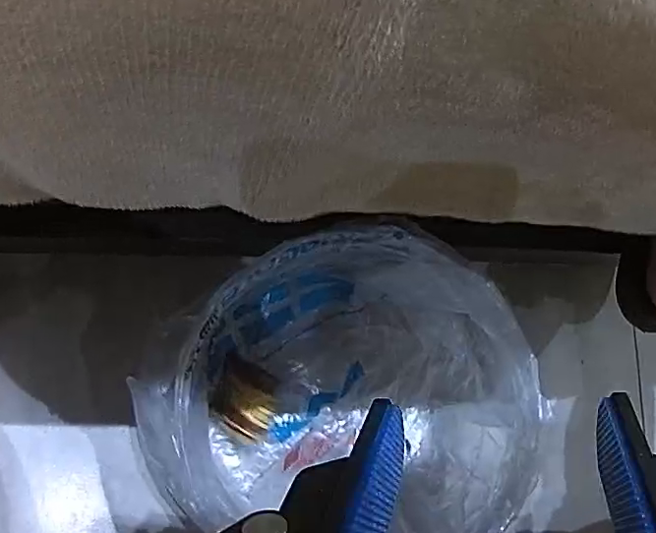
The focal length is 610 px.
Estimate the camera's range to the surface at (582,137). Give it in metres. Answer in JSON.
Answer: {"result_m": 0.152}
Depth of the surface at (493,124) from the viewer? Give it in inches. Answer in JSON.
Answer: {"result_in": 5.7}
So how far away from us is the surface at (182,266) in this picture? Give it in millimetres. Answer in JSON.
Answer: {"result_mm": 503}
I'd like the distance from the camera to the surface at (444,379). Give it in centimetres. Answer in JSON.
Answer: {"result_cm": 49.0}
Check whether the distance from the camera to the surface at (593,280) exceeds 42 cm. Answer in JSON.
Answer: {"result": true}
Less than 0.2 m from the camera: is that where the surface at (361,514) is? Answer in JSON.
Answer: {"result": true}
